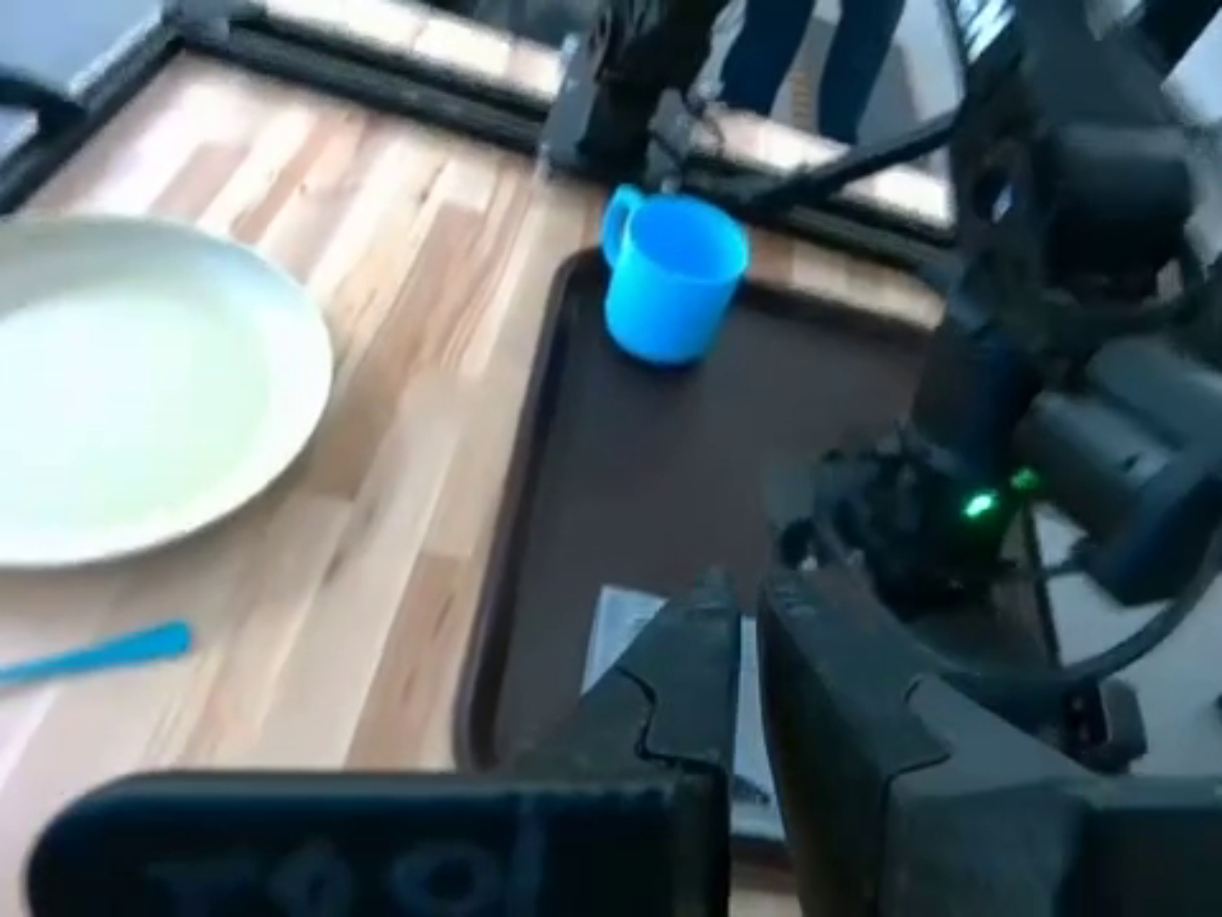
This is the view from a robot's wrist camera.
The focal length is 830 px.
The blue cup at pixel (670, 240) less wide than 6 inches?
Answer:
yes
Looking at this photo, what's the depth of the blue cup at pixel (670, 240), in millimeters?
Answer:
about 598 millimeters
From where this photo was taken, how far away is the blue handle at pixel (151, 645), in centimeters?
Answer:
about 40.8 centimeters
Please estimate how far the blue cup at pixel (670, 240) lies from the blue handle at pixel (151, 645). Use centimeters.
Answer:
about 40.8 centimeters
